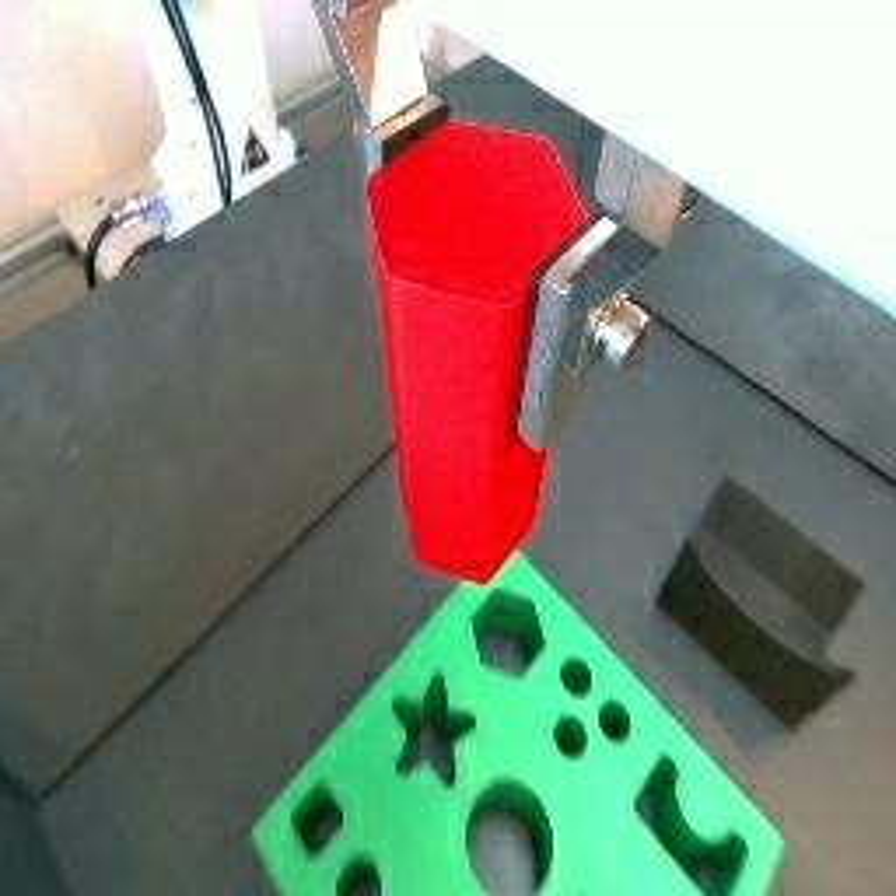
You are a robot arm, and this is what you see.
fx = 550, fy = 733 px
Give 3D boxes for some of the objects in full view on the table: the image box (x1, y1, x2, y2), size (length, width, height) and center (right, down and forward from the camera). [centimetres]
black curved block: [658, 480, 861, 724], [11.9, 11.6, 6.5], [25.4, 8.2, 44.1] cm

